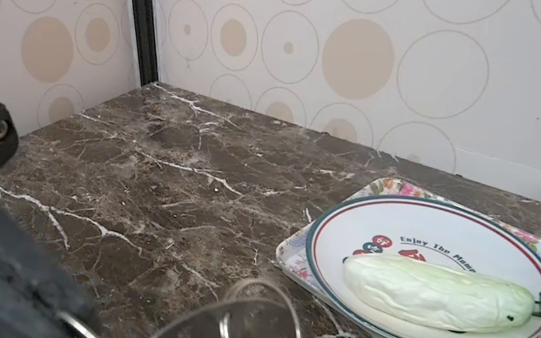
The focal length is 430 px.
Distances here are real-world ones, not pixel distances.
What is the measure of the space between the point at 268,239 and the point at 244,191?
0.095 m

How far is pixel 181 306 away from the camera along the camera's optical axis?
0.385 metres

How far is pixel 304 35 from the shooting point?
713 millimetres

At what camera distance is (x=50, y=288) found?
6.9cm

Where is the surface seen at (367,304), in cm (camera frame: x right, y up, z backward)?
(7.6, -10.6, -37.7)

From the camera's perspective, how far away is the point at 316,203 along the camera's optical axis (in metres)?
0.540

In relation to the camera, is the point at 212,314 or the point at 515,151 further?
the point at 515,151

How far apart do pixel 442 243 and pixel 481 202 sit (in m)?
0.118

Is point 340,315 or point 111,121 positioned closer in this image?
point 340,315

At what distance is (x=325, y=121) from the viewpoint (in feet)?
2.425

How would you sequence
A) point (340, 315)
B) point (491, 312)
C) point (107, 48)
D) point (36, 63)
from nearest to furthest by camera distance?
1. point (491, 312)
2. point (340, 315)
3. point (36, 63)
4. point (107, 48)

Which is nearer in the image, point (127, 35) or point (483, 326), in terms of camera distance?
point (483, 326)

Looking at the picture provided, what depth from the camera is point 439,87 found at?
63.6 centimetres

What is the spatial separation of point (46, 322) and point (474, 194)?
0.578m

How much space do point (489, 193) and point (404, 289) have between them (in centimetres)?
26.8

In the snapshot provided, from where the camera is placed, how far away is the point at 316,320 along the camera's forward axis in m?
0.390

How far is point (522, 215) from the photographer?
55.1 centimetres

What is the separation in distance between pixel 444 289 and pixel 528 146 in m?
0.310

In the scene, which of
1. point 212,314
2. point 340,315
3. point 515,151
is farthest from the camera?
point 515,151

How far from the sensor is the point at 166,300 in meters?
0.389

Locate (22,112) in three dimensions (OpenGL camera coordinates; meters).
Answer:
(-0.442, 0.098, -0.699)

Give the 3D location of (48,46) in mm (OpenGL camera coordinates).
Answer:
(-394, 207, -717)

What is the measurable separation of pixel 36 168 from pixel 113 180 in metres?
0.127
